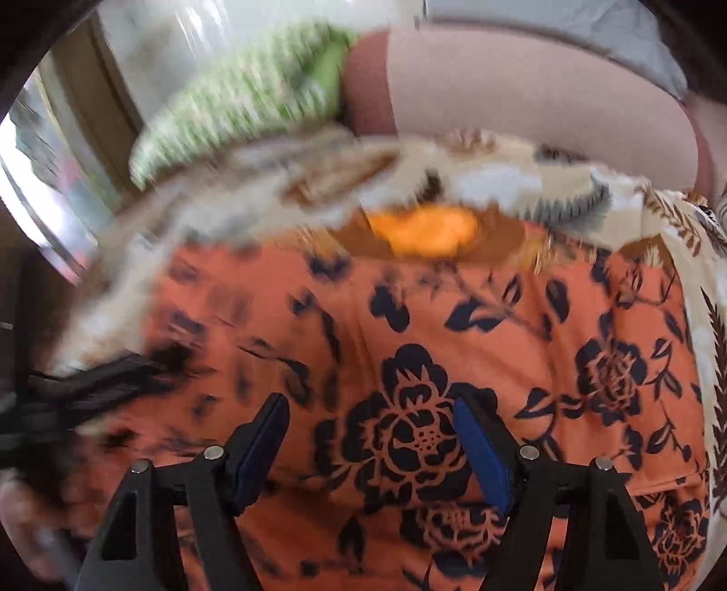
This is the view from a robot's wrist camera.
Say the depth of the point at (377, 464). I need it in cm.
The estimated depth of the point at (377, 464) from the camera is 13.7 cm.
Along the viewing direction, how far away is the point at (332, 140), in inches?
The point at (332, 140) is at a depth of 14.6 in.
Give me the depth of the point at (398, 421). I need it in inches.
The point at (398, 421) lies at roughly 5.8 in from the camera.
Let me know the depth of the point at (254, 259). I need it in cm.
The distance from the camera to the point at (254, 259) is 21.0 cm.
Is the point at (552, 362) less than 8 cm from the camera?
no
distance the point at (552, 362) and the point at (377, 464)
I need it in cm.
The distance of the point at (552, 362) from the point at (377, 464) is about 12.5 cm.
